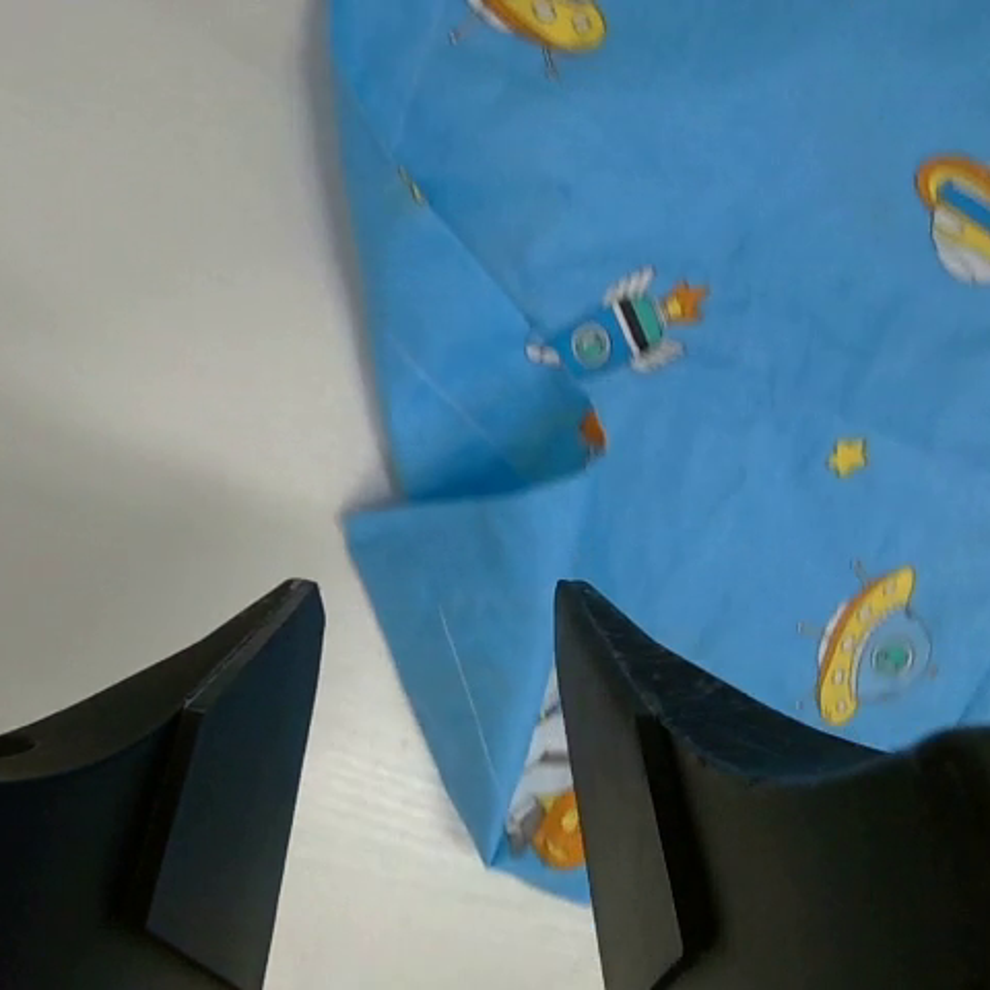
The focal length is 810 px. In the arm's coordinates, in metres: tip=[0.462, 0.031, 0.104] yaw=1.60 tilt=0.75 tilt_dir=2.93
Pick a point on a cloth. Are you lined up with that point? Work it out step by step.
Cloth: at (743, 287)
Where the gripper would land, going straight down: (382, 523)
Offset right in the picture: about 0.106 m
Offset up in the picture: about 0.064 m
Picture right, in the arm's axes = (cos(yaw), sin(yaw)) = (cos(1.60), sin(1.60)) = (-0.029, 1.000)
Picture up, in the arm's axes = (-sin(yaw), cos(yaw)) = (-1.000, -0.029)
Move = offset right * picture right + offset up * picture up = 0.106 * (-0.029, 1.000) + 0.064 * (-1.000, -0.029) = (-0.067, 0.104) m
New position = tip + move = (0.462, 0.031) + (-0.067, 0.104) = (0.395, 0.135) m
Distance to move = sqrt((-0.067)^2 + 0.104^2) = 0.124 m
Lined up (within 0.02 m)? 0.124 >= 0.02, so no
